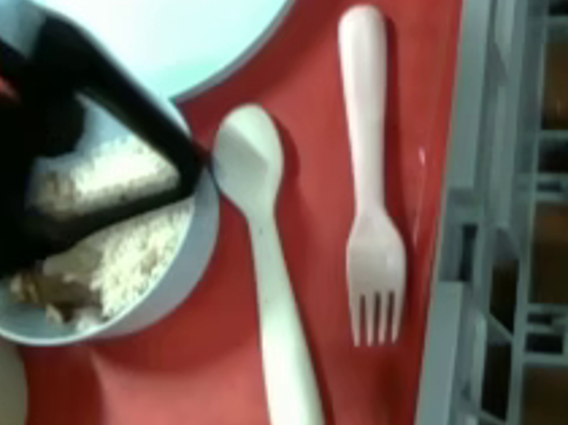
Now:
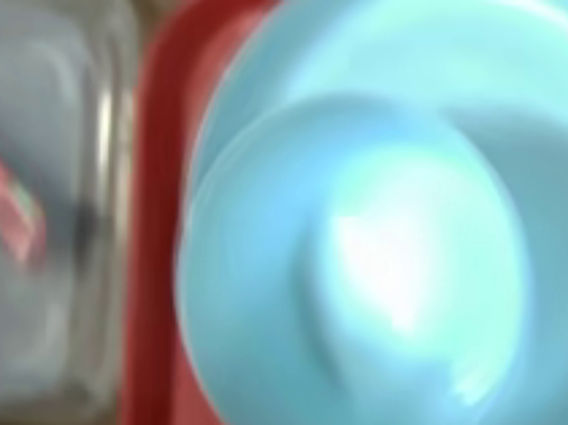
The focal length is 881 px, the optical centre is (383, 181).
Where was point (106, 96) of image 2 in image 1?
out of view
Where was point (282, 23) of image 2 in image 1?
out of view
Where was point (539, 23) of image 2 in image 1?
out of view
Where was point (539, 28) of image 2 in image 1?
out of view
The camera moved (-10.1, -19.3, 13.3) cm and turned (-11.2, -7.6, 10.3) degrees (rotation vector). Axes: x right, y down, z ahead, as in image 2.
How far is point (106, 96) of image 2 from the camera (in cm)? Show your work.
Match in image 1: out of view, so can't triangulate
Depth by eye ≈ 37.4 cm
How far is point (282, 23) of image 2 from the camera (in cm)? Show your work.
Match in image 1: out of view, so can't triangulate
Depth by eye ≈ 32.2 cm
